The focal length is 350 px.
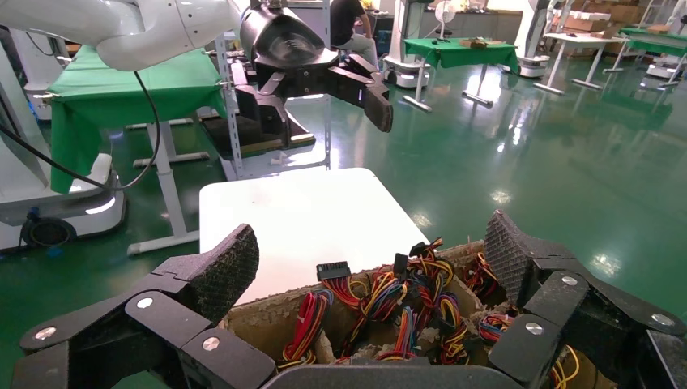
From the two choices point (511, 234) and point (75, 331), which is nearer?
point (75, 331)

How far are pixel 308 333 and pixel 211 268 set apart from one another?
32.3 cm

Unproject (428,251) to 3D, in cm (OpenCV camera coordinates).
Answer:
(10.6, 6.9, 45.6)

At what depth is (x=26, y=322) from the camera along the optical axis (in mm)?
1201

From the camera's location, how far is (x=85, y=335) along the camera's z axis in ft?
0.26

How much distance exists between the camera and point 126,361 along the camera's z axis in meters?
0.09

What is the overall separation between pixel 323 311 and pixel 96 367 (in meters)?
0.34

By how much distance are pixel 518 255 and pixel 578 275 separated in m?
0.02

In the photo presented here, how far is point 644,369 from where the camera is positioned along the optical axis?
7.9cm

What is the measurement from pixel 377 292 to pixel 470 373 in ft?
1.16

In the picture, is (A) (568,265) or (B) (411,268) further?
(B) (411,268)

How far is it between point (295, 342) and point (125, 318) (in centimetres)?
33.9

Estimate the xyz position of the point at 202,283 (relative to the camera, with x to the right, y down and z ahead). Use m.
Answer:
(-0.042, 0.025, 0.105)

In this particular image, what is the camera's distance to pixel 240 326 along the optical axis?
40.1cm

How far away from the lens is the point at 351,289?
17.45 inches

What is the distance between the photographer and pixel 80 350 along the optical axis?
0.254 ft

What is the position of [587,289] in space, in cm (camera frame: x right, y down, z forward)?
(6.4, 2.4, 9.3)

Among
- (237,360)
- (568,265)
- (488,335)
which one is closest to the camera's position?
(237,360)

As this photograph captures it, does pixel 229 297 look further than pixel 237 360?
Yes

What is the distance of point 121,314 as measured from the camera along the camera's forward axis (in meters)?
0.09

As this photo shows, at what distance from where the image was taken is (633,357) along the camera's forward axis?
0.279ft

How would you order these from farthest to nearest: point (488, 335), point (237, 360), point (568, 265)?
point (488, 335), point (568, 265), point (237, 360)

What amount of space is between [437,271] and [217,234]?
0.62m
